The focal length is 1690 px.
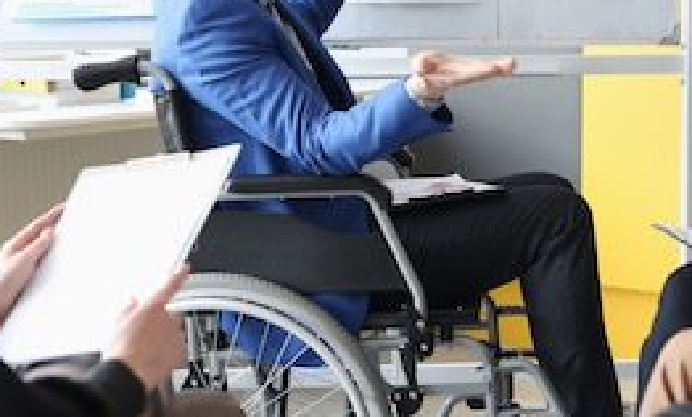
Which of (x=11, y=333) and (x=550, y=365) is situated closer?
(x=11, y=333)

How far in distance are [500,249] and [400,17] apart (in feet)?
2.45

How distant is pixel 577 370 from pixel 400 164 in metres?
0.60

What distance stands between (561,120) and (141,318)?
2720 millimetres

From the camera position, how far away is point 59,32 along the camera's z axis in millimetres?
3232

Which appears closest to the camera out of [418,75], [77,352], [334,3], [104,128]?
[77,352]

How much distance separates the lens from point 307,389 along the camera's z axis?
2.84 meters

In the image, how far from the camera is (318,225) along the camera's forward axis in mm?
2541

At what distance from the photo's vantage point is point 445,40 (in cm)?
314

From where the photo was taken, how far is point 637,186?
4.01m

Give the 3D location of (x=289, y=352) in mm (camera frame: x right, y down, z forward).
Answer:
(-84, 215, 2535)

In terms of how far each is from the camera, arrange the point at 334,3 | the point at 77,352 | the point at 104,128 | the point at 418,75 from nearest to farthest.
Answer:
the point at 77,352, the point at 418,75, the point at 334,3, the point at 104,128

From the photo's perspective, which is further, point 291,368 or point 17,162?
point 17,162

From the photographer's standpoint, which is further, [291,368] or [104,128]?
[104,128]

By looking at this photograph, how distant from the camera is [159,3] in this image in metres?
2.70

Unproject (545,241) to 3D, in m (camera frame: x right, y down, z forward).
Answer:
(0.30, 0.05, 2.56)

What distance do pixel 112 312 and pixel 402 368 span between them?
3.39 feet

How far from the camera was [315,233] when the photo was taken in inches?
98.6

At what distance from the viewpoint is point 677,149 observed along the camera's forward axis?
391 centimetres

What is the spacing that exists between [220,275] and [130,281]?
0.83 metres

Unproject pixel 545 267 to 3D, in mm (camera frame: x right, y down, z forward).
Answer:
(302, 90, 2557)

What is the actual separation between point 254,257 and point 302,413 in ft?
1.13

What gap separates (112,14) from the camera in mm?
3203
